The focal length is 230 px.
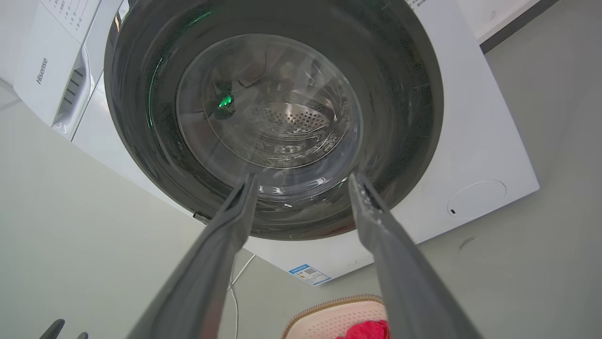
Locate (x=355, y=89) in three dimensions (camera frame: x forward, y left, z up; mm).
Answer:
(326, -82, 109)

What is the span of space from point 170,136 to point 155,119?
1.35 inches

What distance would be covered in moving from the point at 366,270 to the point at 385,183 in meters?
0.38

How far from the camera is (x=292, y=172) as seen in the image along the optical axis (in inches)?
18.75

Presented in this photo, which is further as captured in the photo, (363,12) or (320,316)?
(320,316)

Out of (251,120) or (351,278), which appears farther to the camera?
(351,278)

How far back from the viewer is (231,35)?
11.62 inches

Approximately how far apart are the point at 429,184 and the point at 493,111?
0.16 m

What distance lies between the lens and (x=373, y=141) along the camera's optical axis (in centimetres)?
36.7

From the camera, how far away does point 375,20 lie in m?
0.25

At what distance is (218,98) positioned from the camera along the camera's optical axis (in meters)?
0.39

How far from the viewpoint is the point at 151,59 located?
0.31 m

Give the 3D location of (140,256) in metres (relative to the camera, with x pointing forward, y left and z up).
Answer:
(1.177, 0.804, -0.459)

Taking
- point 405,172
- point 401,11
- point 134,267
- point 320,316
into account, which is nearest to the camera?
point 401,11

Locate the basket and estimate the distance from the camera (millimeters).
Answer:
(338, 308), 485 millimeters

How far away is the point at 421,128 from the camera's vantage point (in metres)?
0.33

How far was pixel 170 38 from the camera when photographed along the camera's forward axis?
291 mm

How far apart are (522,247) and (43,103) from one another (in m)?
0.94
